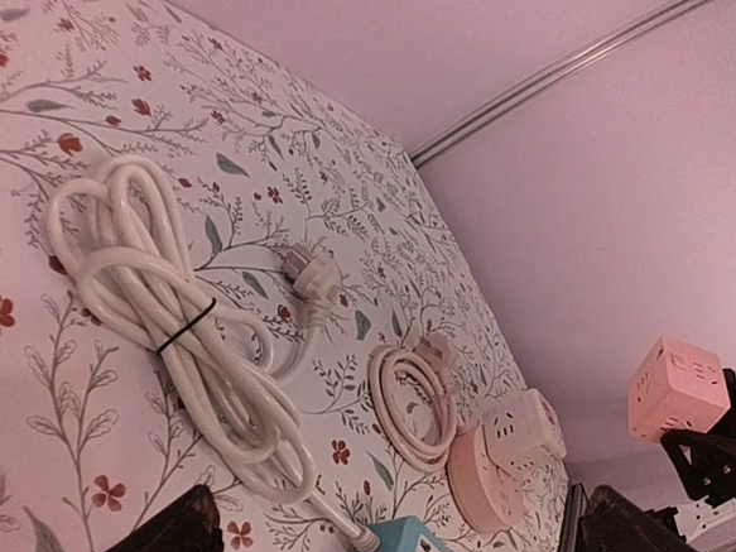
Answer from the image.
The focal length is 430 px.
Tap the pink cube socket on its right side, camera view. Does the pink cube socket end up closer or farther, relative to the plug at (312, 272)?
closer
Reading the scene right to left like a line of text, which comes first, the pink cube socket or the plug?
the pink cube socket
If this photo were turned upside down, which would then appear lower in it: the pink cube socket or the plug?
the plug
